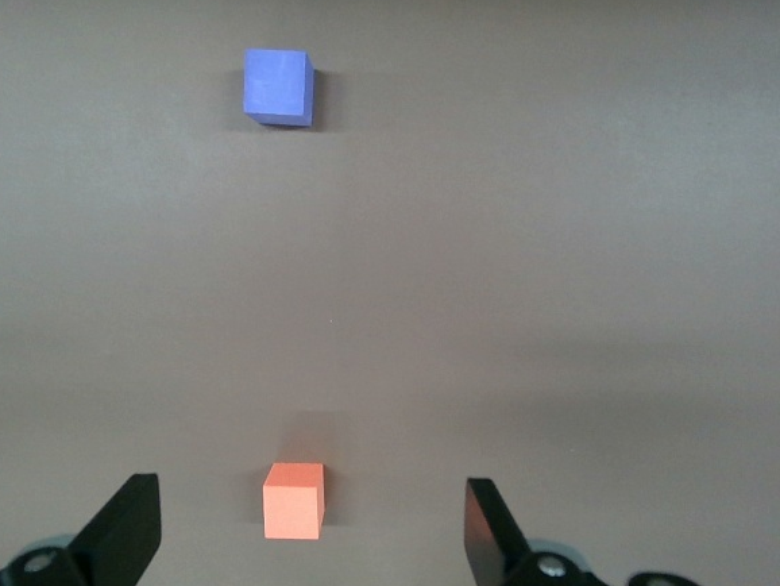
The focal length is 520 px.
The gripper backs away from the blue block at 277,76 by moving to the right.
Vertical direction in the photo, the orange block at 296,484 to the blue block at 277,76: up.
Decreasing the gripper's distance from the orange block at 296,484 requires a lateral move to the left.
